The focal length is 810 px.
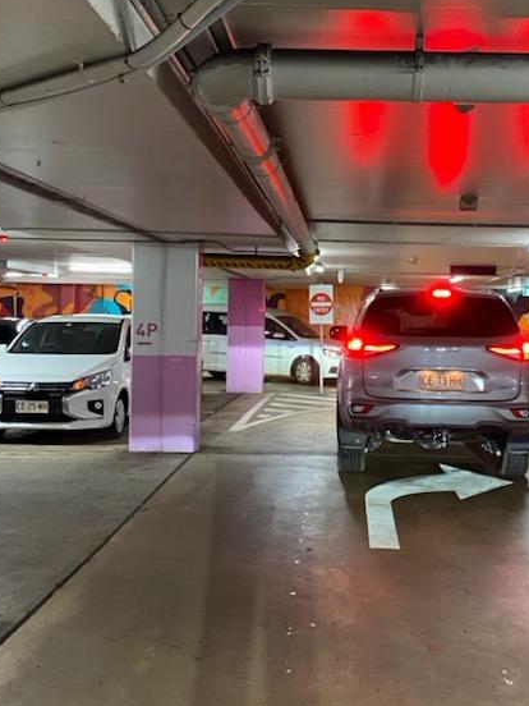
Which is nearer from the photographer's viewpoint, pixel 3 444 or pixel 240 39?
pixel 240 39

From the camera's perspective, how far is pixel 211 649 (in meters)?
3.96

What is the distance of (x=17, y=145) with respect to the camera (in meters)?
5.35

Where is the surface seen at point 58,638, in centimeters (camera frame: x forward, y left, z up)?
(412, 101, -140)

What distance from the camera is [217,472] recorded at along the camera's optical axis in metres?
8.59

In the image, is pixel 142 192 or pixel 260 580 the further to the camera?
pixel 142 192

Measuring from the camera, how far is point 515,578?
504 centimetres

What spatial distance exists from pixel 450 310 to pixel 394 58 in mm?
3829

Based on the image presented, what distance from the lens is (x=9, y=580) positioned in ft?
16.3

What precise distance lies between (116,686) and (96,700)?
5.4 inches

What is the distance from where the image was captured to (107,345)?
36.5 ft

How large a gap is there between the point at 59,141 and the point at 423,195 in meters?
4.38

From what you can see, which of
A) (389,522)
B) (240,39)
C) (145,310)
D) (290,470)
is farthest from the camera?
(145,310)

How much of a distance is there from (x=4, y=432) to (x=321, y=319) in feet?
21.5

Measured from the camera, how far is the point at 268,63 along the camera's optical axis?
3782 millimetres

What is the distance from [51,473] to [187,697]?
517 cm

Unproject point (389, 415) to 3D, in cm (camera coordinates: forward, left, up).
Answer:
(708, -110, -54)

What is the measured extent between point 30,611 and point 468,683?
231 cm

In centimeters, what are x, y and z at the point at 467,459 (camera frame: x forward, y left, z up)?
(933, -236, -123)

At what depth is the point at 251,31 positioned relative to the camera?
154 inches

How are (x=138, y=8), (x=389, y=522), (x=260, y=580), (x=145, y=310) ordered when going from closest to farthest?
1. (x=138, y=8)
2. (x=260, y=580)
3. (x=389, y=522)
4. (x=145, y=310)

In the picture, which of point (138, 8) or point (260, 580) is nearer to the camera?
point (138, 8)

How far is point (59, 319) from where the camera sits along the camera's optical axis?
11.7 m
